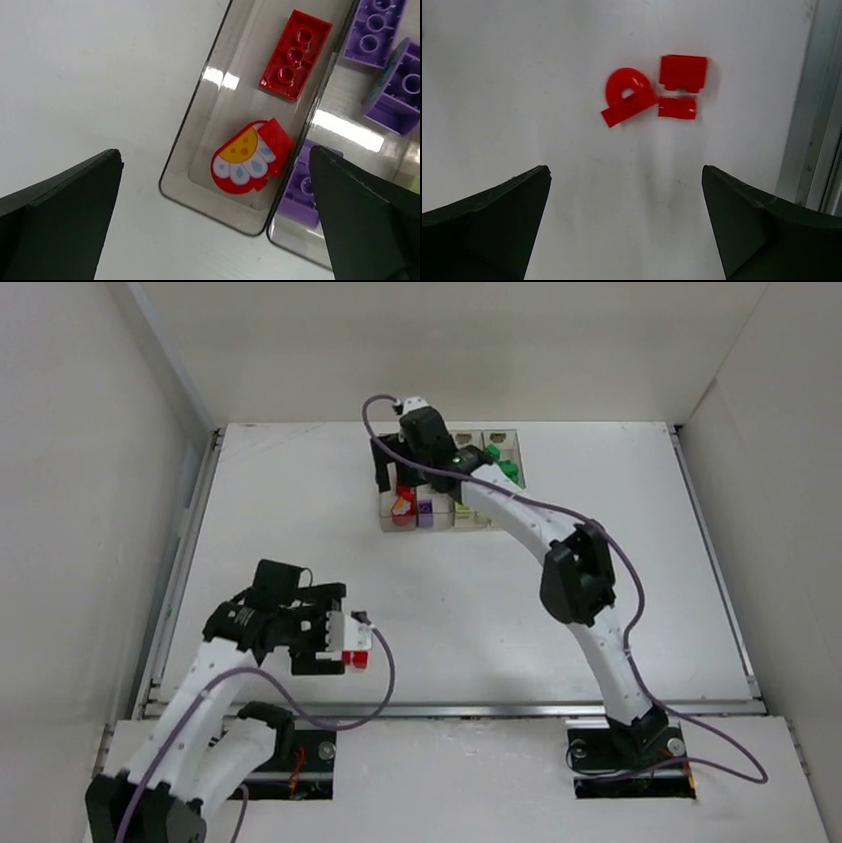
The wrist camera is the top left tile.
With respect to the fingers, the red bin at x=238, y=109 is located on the right.
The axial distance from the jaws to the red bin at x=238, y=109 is 0.098 m.
